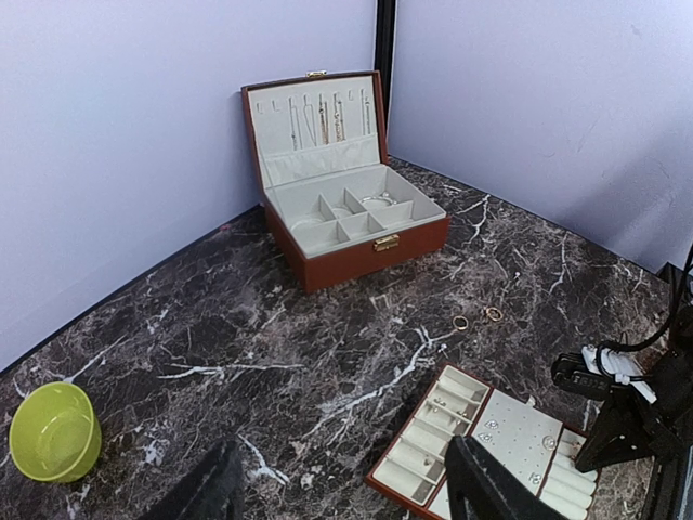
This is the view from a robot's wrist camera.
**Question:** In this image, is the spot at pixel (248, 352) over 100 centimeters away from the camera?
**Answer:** nope

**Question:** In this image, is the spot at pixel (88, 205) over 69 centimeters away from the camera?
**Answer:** nope

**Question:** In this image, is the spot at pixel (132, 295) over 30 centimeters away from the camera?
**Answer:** yep

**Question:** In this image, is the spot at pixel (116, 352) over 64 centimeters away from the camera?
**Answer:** nope

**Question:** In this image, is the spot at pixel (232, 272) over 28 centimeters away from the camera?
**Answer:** yep

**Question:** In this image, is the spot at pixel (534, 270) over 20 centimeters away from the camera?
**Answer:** yep

